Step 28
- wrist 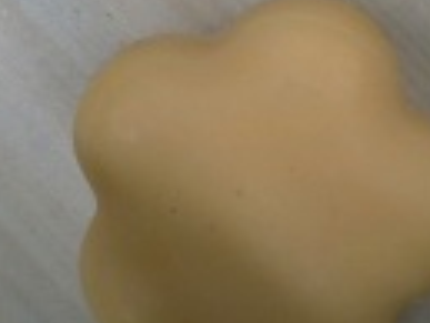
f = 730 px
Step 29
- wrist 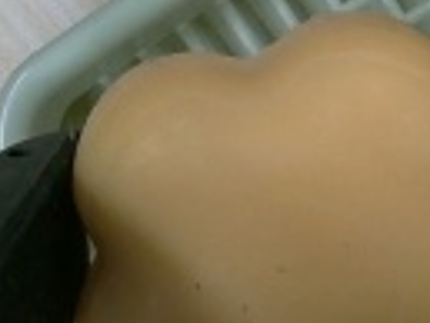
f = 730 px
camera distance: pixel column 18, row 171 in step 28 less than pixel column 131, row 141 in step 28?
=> No.
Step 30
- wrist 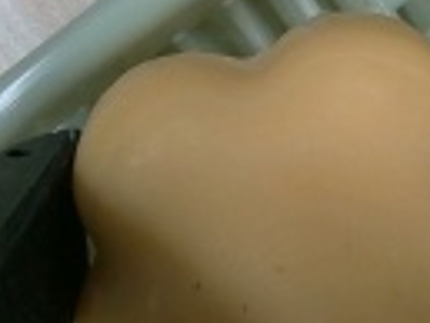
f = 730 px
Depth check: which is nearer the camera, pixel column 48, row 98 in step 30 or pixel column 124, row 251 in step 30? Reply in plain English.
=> Should be pixel column 124, row 251 in step 30.
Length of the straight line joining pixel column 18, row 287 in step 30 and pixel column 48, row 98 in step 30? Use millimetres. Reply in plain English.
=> It's about 46 mm.
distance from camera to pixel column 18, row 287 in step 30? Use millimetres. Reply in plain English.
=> Pixel column 18, row 287 in step 30 sits about 72 mm away.
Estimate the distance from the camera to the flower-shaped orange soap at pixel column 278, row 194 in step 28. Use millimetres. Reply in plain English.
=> Around 102 mm.
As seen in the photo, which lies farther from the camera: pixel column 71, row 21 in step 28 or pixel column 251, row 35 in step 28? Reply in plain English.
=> I think pixel column 71, row 21 in step 28.
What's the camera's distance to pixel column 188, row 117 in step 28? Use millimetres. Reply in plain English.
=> About 103 mm from the camera.
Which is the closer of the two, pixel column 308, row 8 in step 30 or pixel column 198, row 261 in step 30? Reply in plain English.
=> The nearer one is pixel column 198, row 261 in step 30.
